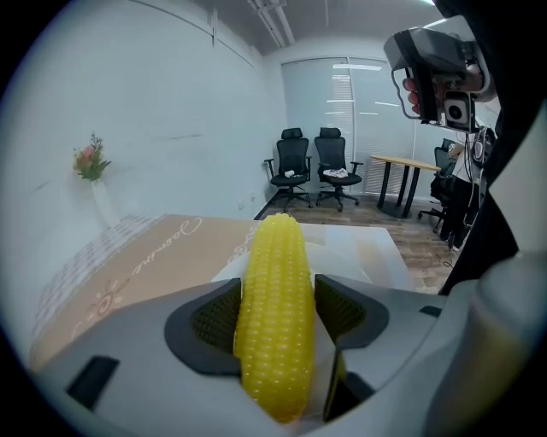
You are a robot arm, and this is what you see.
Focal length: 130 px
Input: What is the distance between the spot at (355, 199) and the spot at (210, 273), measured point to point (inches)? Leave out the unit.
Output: 75.9
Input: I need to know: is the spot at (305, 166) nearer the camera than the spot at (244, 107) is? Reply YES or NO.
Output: NO
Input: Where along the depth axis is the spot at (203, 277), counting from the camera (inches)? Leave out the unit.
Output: 5.8
